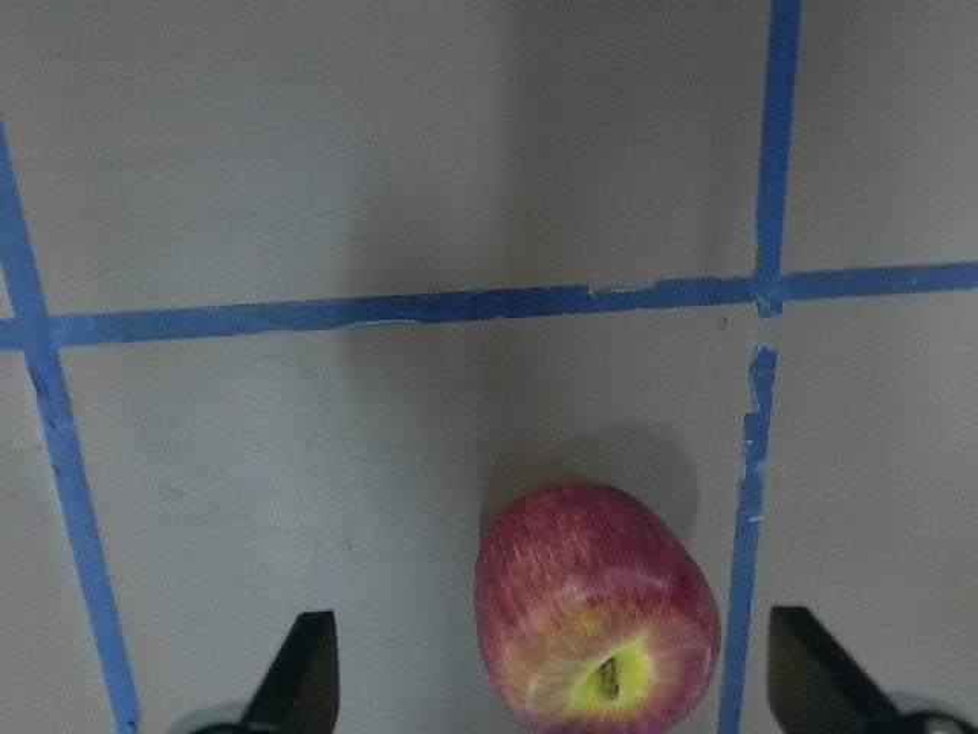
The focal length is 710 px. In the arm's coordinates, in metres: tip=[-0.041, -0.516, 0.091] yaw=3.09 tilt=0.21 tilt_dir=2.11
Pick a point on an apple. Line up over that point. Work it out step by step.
Apple: pixel (599, 618)
Going straight down, the gripper lands at: (497, 455)
Gap right in the image ≈ 0.020 m
Gap up in the image ≈ -0.024 m
Image right, in the arm's axes = (cos(yaw), sin(yaw)) = (cos(3.09), sin(3.09)) = (-0.999, 0.052)
Image up, in the arm's axes = (-sin(yaw), cos(yaw)) = (-0.052, -0.999)
Move = gap right × image right + gap up × image up = 0.020 × (-0.999, 0.052) + (-0.024) × (-0.052, -0.999) = (-0.019, 0.025) m
Target = tip + move = (-0.041, -0.516) + (-0.019, 0.025) = (-0.060, -0.491) m
Distance to move = √((-0.019)² + 0.025²) = 0.031 m
Lined up already (within 0.02 m)? 0.031 ≥ 0.02, so no
